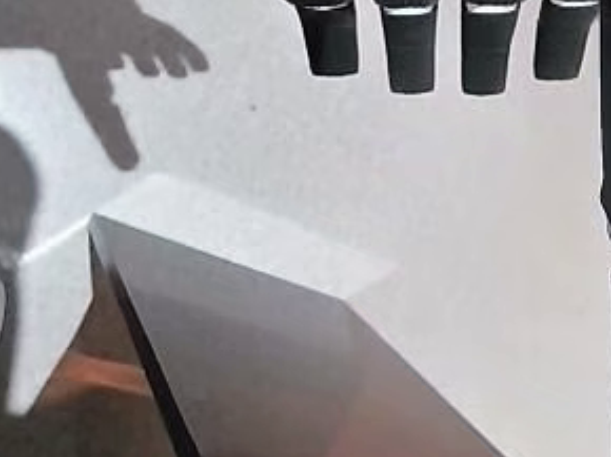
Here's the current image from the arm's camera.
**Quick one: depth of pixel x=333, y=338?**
Approx. 61.3cm.

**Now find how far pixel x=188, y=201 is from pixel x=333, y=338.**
Approx. 18.9cm.

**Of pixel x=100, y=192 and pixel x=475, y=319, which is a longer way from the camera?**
Pixel x=475, y=319.

